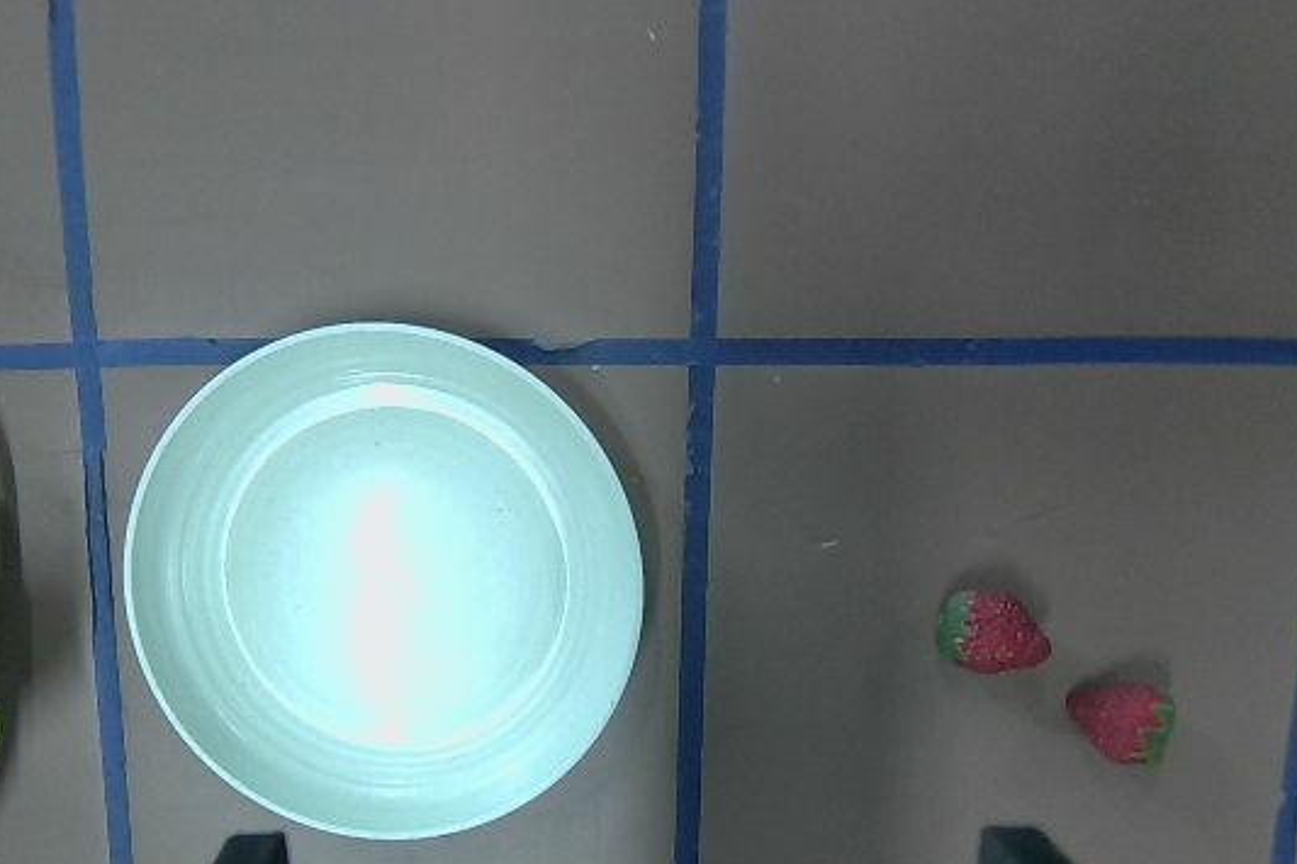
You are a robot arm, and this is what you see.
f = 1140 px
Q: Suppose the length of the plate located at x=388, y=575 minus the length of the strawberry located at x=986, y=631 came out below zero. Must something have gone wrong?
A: yes
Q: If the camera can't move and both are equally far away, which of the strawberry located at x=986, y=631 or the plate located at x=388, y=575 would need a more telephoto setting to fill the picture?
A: the strawberry
